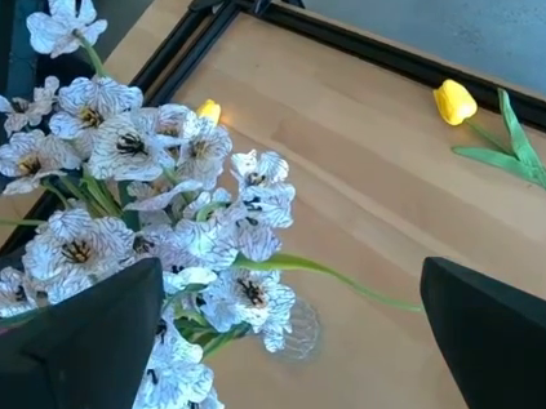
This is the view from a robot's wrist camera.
How far left or right of the fingertips is the yellow tulip seen at (455, 99)?
1: 195 millimetres left
2: 195 millimetres right
2: 195 millimetres right
Robot, how far forward along the gripper's axis is the yellow tulip seen at (455, 99) from your fingertips?
1: 346 millimetres
2: 755 millimetres
1: 346 millimetres
From the hand camera, give the yellow tulip seen at (455, 99)'s vertical offset from the gripper centerline. Report lengths in mm.
8 millimetres up
